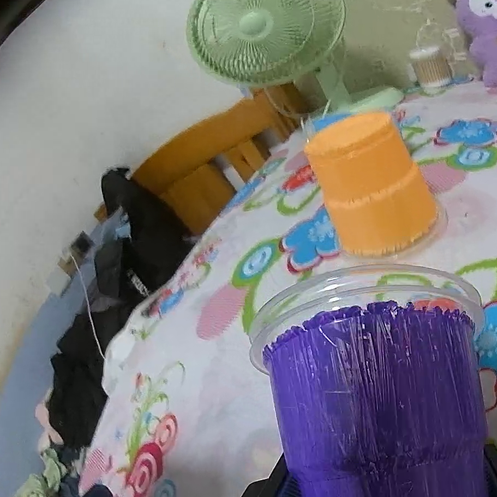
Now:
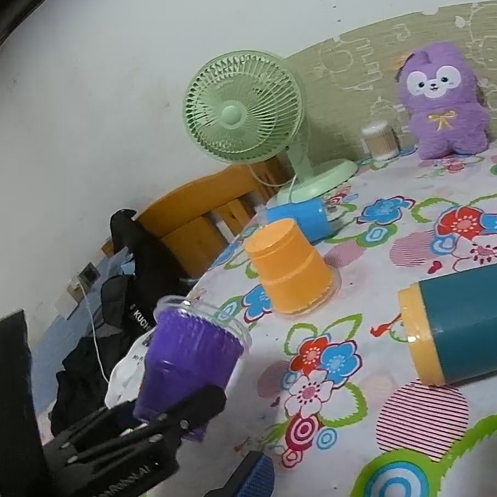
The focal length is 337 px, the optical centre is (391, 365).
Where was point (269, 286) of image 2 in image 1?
[343, 210]
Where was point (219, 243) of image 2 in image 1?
[226, 191]
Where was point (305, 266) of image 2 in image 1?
[409, 180]
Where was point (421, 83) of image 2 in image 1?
[488, 4]
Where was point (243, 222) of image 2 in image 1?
[256, 165]
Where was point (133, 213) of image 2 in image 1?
[126, 171]
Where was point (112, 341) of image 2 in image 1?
[110, 314]
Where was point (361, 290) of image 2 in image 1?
[487, 224]
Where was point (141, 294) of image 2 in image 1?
[139, 258]
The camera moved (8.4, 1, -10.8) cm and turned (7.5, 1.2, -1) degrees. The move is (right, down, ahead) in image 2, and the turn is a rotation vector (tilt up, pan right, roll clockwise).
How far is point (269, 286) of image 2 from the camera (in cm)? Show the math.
Same point in image 1: (343, 210)
Lens distortion: too large to triangulate
Estimated depth ≈ 28.8 cm
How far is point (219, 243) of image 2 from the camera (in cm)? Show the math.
Same point in image 1: (226, 191)
Lens distortion: too large to triangulate
Estimated depth ≈ 85.7 cm
